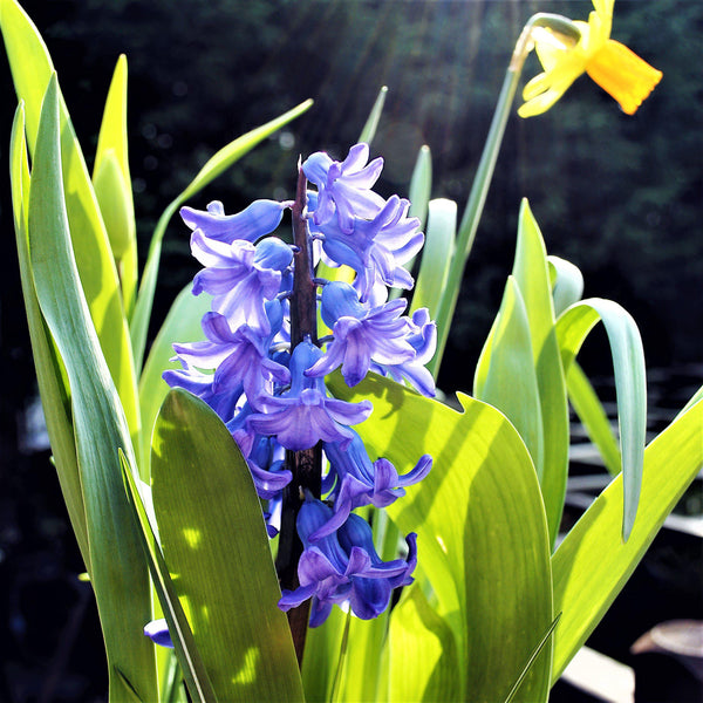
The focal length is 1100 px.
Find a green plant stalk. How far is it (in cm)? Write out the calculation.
Pixel: (487, 175)
Opposite edges: (431, 372), (540, 13)
Size in pixels = √((540 - 431)² + (372 - 13)²) = 375 px
True size ≈ 13.4 cm
Distance from the camera = focal length · true size / size in pixels = 1100 · 13.4 / 375 = 39.3 cm
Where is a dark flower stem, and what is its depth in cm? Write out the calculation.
Pixel: (304, 457)
Opposite edges: (300, 169), (300, 661)
Size in pixels = 661 - 169 = 492 px
True size ≈ 12.6 cm
Distance from the camera = focal length · true size / size in pixels = 1100 · 12.6 / 492 = 28.2 cm
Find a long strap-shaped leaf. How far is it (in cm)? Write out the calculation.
Pixel: (90, 421)
Opposite edges: (53, 79), (142, 697)
Size in pixels = √((142 - 53)² + (697 - 79)²) = 624 px
True size ≈ 16.0 cm
Distance from the camera = focal length · true size / size in pixels = 1100 · 16.0 / 624 = 28.2 cm
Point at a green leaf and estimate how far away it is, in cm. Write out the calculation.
Pixel: (45, 349)
Opposite edges: (20, 103), (87, 567)
Size in pixels = √((87 - 20)² + (567 - 103)²) = 469 px
True size ≈ 12.9 cm
Distance from the camera = focal length · true size / size in pixels = 1100 · 12.9 / 469 = 30.3 cm
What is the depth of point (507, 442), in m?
0.29
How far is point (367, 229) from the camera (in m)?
0.28
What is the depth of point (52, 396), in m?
0.30
